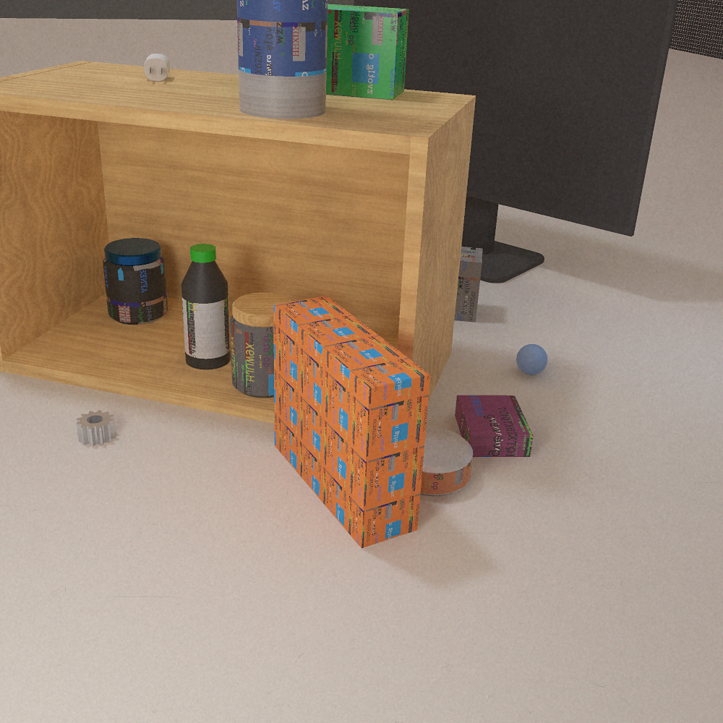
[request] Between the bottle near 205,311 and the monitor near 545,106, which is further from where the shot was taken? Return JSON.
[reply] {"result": "monitor"}
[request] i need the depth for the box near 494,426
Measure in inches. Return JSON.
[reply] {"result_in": 36.8}
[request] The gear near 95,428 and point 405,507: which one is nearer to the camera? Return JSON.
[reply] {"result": "point 405,507"}
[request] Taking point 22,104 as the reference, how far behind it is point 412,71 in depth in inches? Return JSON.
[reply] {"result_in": 22.1}
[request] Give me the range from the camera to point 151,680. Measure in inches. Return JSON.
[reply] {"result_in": 25.1}
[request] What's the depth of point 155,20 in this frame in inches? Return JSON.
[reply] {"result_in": 194.5}
